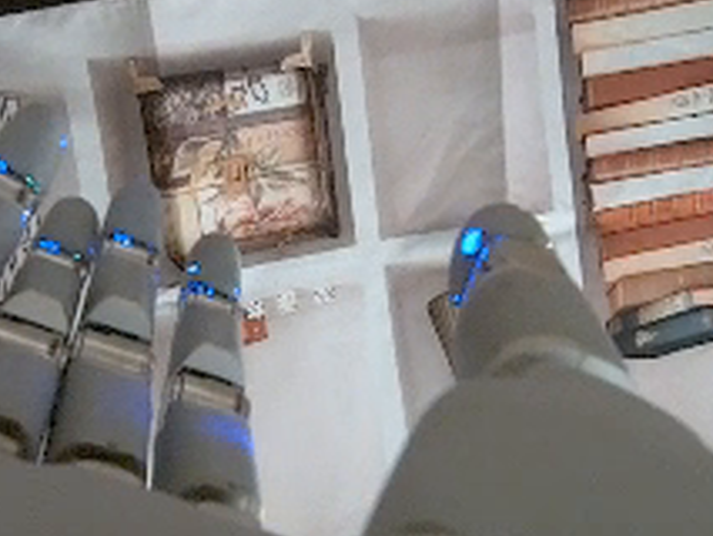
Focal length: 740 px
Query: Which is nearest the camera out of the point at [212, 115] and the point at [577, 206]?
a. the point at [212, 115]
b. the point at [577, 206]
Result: a
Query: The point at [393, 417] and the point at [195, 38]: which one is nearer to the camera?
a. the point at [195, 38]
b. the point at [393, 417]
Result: a
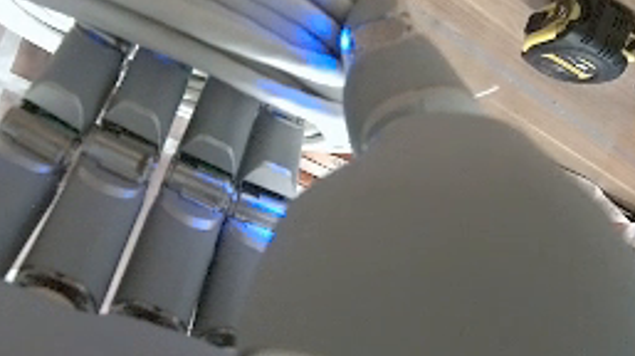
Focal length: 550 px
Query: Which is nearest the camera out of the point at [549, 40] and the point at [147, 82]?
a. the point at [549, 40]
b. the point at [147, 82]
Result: b
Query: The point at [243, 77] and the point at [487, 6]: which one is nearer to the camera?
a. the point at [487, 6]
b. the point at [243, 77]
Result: b
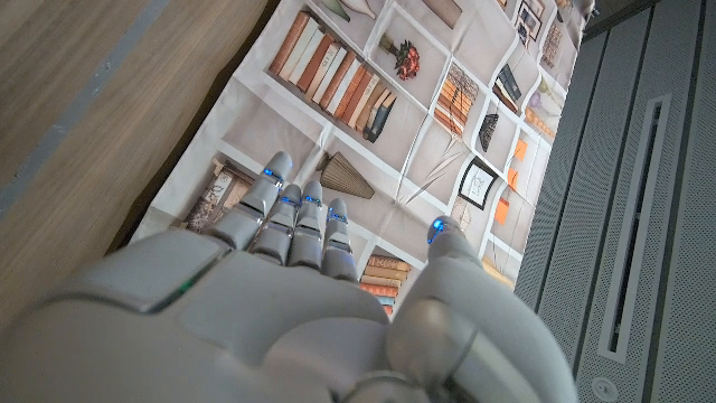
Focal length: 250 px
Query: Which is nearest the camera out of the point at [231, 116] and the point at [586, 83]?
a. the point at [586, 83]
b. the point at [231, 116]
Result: b
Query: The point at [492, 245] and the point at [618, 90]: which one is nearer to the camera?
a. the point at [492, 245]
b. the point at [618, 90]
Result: a
